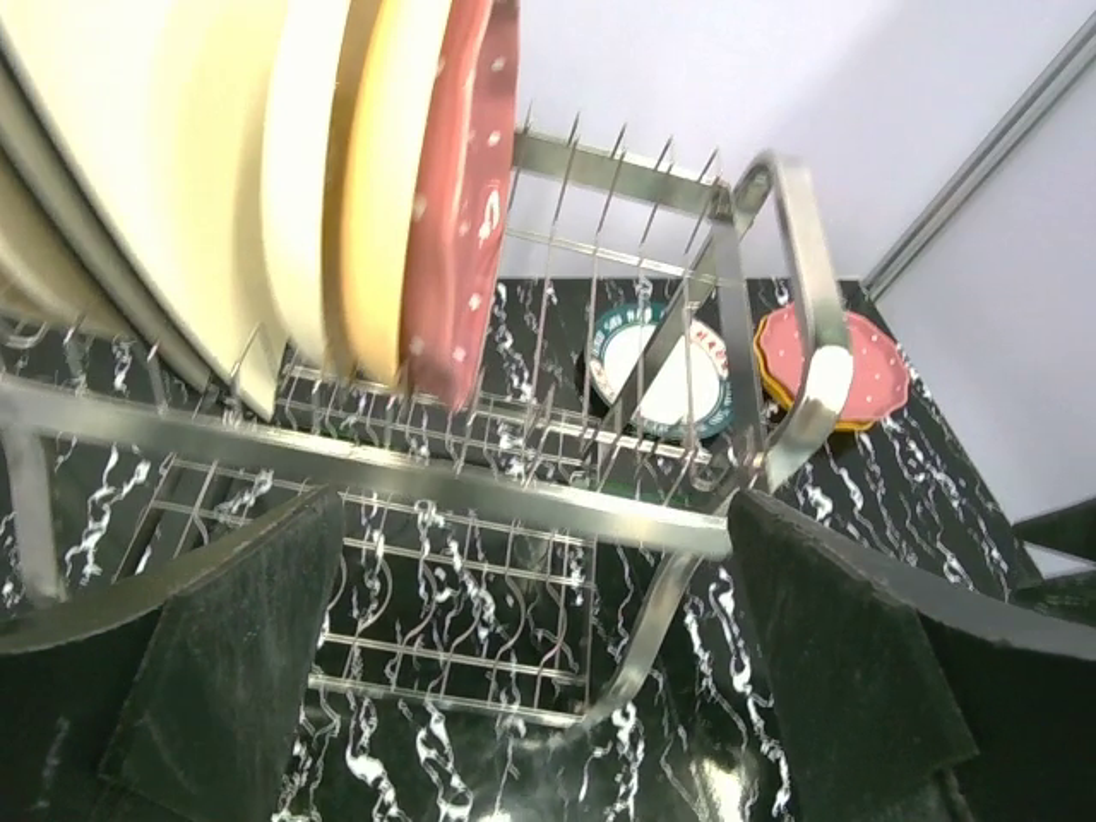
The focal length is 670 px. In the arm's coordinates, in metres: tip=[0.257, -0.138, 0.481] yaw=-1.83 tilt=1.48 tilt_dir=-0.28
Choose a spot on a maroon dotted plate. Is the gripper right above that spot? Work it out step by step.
Maroon dotted plate: pixel (454, 244)
Going straight down, the gripper lands at: (406, 774)
Gap right in the picture ≈ -0.027 m (measured parallel to the ground, though from here the point appears right of the landing spot)
Gap up in the picture ≈ 0.108 m
Picture right, in the arm's axes = (cos(yaw), sin(yaw)) = (cos(-1.83), sin(-1.83)) = (-0.256, -0.967)
Picture up, in the arm's axes = (-sin(yaw), cos(yaw)) = (0.967, -0.256)
Move = gap right × picture right + gap up × picture up = -0.027 × (-0.256, -0.967) + 0.108 × (0.967, -0.256) = (0.111, -0.002) m
New position = tip + move = (0.257, -0.138) + (0.111, -0.002) = (0.368, -0.140) m
Distance to move = √(0.111² + (-0.002)²) = 0.111 m
Lined up (within 0.02 m)? 0.111 ≥ 0.02, so no
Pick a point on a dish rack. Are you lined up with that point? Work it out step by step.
Dish rack: pixel (435, 480)
Going straight down, the gripper lands at: (406, 774)
Gap right in the picture ≈ -0.019 m (measured parallel to the ground, though from here the point appears right of the landing spot)
Gap up in the picture ≈ 0.064 m
Picture right, in the arm's axes = (cos(yaw), sin(yaw)) = (cos(-1.83), sin(-1.83)) = (-0.256, -0.967)
Picture up, in the arm's axes = (-sin(yaw), cos(yaw)) = (0.967, -0.256)
Move = gap right × picture right + gap up × picture up = -0.019 × (-0.256, -0.967) + 0.064 × (0.967, -0.256) = (0.067, 0.002) m
New position = tip + move = (0.257, -0.138) + (0.067, 0.002) = (0.324, -0.136) m
Distance to move = √(0.067² + 0.002²) = 0.067 m
Lined up (within 0.02 m)? 0.067 ≥ 0.02, so no
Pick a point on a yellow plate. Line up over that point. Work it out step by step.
Yellow plate: pixel (405, 47)
Going straight down, the gripper lands at: (406, 774)
Gap right in the picture ≈ -0.050 m
Gap up in the picture ≈ 0.139 m
Picture right, in the arm's axes = (cos(yaw), sin(yaw)) = (cos(-1.83), sin(-1.83)) = (-0.256, -0.967)
Picture up, in the arm's axes = (-sin(yaw), cos(yaw)) = (0.967, -0.256)
Move = gap right × picture right + gap up × picture up = -0.050 × (-0.256, -0.967) + 0.139 × (0.967, -0.256) = (0.147, 0.013) m
New position = tip + move = (0.257, -0.138) + (0.147, 0.013) = (0.404, -0.125) m
Distance to move = √(0.147² + 0.013²) = 0.148 m
Lined up before the move (within 0.02 m)? 0.148 ≥ 0.02, so no
